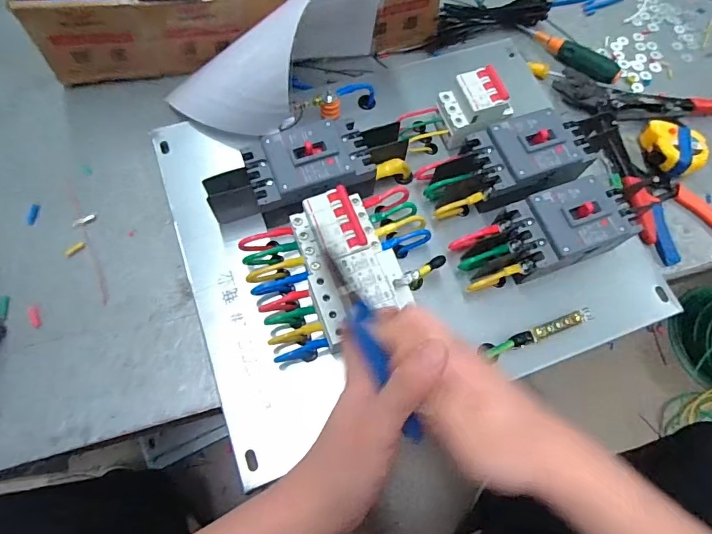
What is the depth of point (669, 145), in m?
0.565
